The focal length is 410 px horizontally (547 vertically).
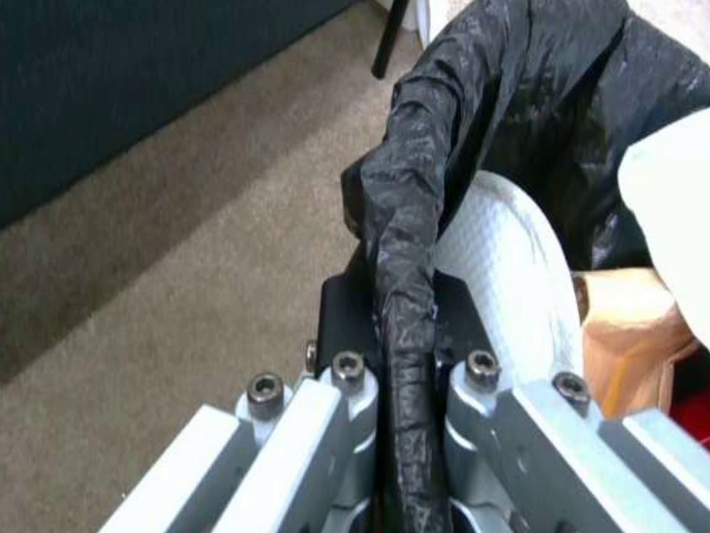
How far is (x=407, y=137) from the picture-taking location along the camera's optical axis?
12.2cm

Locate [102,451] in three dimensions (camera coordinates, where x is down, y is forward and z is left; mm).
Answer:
(139, 406, 253)

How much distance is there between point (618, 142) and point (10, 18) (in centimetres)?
30.0

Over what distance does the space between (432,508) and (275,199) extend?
52.1 centimetres

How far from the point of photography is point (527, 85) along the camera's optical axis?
0.516 feet

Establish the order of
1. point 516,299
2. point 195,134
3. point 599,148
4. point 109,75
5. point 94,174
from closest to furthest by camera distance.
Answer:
point 516,299 → point 599,148 → point 109,75 → point 94,174 → point 195,134

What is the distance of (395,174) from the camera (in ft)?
0.388

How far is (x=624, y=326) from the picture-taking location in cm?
15.4

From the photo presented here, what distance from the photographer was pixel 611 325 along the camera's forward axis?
153 mm

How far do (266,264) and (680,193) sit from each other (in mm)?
449

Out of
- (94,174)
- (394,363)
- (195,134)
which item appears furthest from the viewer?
(195,134)

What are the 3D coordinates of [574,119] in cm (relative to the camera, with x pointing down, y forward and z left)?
(-4.6, 17.3, -9.2)

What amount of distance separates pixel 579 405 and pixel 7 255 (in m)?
0.559

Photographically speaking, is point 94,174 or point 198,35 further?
point 94,174

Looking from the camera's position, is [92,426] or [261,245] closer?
[92,426]

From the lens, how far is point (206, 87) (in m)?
0.365

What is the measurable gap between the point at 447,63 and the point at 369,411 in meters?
0.086

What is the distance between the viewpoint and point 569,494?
0.066 metres

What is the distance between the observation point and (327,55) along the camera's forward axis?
28.26 inches

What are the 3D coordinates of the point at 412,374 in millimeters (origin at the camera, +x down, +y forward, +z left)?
(19, 96, -13)

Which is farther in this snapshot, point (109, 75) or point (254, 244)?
point (254, 244)

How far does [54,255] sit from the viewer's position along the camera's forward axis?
458 mm

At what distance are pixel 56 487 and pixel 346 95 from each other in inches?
21.91
